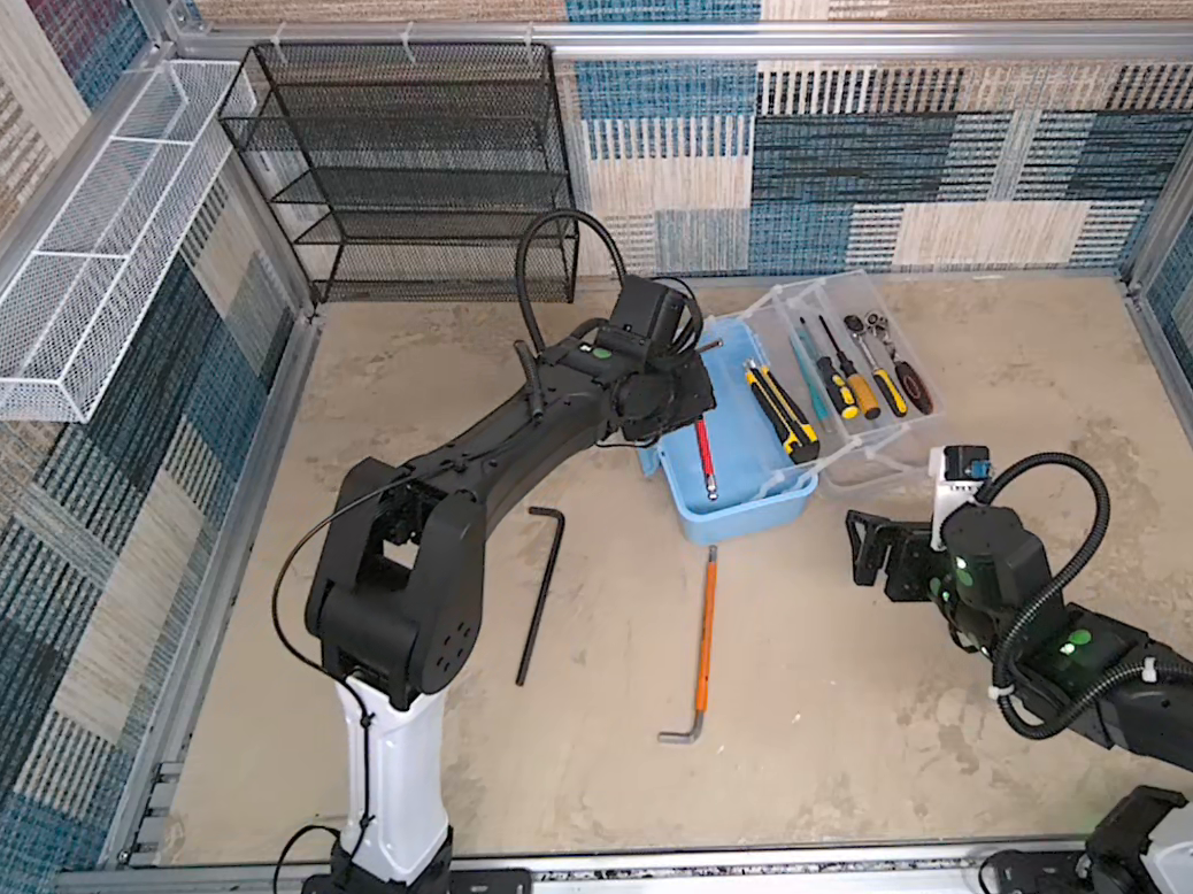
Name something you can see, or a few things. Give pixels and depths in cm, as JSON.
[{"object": "white wire mesh basket", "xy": [58, 329], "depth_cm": 72.7}, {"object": "black mesh shelf rack", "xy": [395, 170], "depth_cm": 112.6}]
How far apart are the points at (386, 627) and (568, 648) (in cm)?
41.4
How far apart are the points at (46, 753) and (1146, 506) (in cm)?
113.2
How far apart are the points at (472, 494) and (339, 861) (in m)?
0.32
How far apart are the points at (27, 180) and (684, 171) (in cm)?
68.9
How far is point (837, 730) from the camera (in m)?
0.85
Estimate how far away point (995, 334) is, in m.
1.18
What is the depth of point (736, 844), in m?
0.79
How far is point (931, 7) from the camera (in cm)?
97.0
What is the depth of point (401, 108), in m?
1.05
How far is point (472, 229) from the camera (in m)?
1.19
